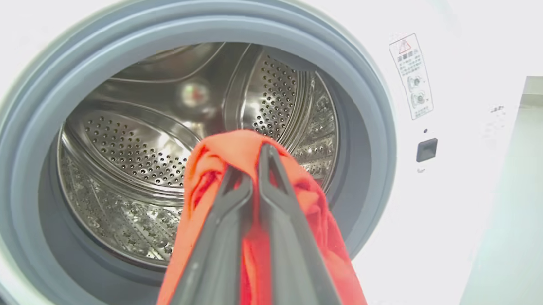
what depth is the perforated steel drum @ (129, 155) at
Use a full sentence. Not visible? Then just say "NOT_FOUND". The perforated steel drum @ (129, 155) appears at a camera distance of 609 millimetres.
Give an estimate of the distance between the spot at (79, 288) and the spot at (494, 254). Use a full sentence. The actual distance between the spot at (79, 288) and the spot at (494, 254) is close to 861 millimetres.
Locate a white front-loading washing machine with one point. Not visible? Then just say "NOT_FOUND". (465, 234)
